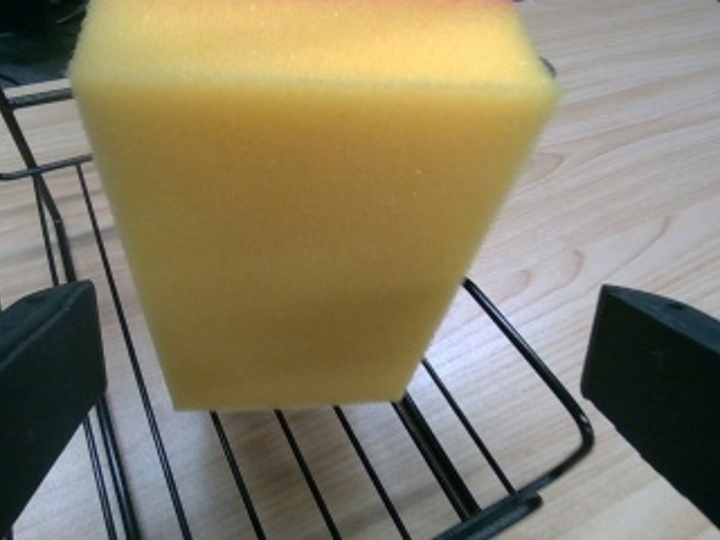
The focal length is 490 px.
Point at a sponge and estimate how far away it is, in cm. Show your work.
Location: (300, 203)
Edge pixels: (111, 205), (500, 205)
Size in the image = 500 − 111 = 389 px
True size ≈ 6.6 cm
Depth = focal length × true size ÷ size in the image = 490 × 6.6 ÷ 389 = 8.3 cm
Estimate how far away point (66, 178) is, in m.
0.253
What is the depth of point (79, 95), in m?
0.066
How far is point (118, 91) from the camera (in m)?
0.065
